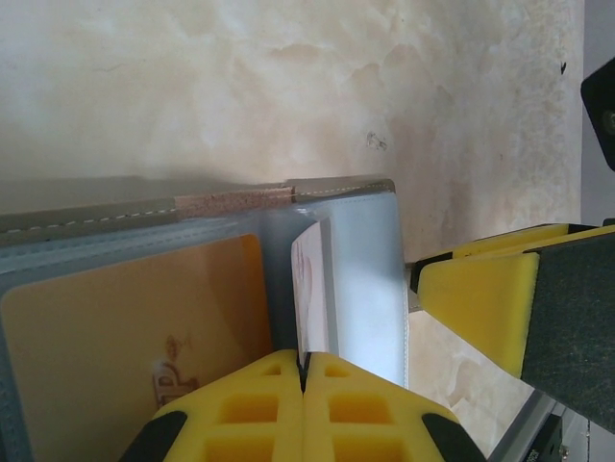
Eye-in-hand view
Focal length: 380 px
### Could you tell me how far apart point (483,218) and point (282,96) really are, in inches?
About 7.0 in apart.

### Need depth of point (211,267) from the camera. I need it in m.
0.092 m or so.

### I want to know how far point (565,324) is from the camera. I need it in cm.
Point (565,324) sits about 10.1 cm away.

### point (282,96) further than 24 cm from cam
no

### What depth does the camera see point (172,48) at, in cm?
Around 9.4 cm.

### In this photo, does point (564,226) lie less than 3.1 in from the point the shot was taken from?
no

